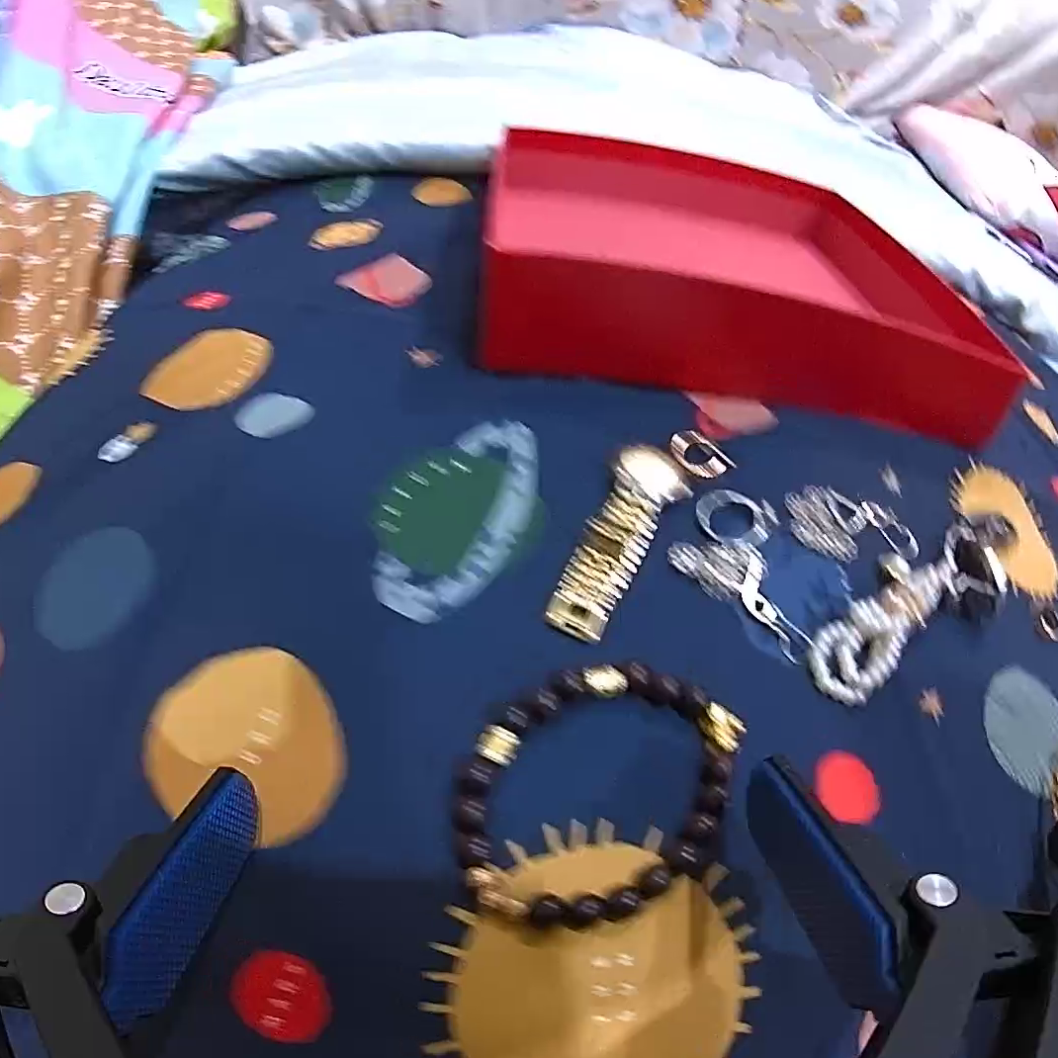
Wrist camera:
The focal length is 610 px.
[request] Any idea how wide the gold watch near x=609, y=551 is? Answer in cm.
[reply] Approx. 1.9 cm
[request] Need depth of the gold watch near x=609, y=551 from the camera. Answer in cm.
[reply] Approx. 16.5 cm
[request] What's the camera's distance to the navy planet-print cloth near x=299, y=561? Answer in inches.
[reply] Approx. 6.2 in
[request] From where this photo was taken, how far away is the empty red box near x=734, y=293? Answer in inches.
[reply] Approx. 6.9 in
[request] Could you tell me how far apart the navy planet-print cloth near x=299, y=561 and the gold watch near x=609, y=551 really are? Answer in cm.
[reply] Approx. 8.4 cm
